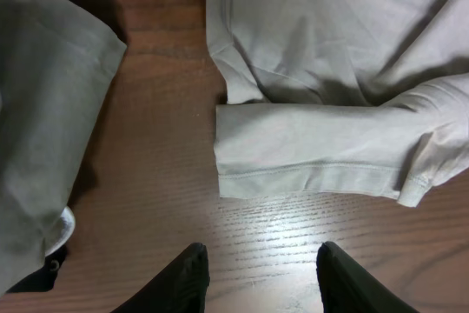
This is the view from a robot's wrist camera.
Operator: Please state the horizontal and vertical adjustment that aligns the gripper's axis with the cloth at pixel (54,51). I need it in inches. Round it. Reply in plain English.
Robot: Aligning the claw with the cloth at pixel (54,51) in the tool frame takes 4 in left and 2 in up.
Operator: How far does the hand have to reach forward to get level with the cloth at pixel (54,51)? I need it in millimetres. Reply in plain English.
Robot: In the pointing direction, the distance still to close between the jaws and the cloth at pixel (54,51) is 89 mm.
